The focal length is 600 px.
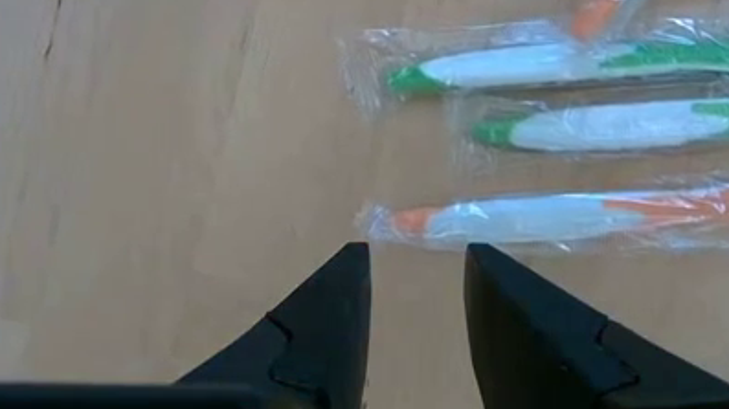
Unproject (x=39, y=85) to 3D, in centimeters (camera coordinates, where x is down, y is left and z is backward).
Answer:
(-3.9, 10.6, -19.1)

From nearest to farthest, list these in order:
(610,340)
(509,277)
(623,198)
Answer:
(610,340) → (509,277) → (623,198)

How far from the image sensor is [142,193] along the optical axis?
0.612ft

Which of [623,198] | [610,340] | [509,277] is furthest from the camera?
[623,198]

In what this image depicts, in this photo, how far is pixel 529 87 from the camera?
17.2 cm

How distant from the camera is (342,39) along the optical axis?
0.185m

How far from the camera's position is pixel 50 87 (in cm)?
19.0

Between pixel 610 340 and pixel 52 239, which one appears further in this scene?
pixel 52 239

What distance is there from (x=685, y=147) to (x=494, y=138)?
55 mm

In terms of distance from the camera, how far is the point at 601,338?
7.1cm

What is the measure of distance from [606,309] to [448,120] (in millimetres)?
72

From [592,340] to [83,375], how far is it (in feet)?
0.542

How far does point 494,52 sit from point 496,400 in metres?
0.112

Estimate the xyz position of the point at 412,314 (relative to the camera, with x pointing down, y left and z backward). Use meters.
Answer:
(0.032, -0.014, -0.179)

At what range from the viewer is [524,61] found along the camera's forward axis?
0.556 ft

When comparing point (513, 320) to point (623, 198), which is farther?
point (623, 198)

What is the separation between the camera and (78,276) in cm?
18.7

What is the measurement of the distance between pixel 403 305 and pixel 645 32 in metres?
0.107

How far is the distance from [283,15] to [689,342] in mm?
156

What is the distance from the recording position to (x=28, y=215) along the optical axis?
0.189 metres

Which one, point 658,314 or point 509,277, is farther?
point 658,314

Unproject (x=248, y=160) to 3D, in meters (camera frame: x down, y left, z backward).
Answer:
(-0.014, 0.036, -0.185)

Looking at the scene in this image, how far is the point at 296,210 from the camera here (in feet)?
0.601
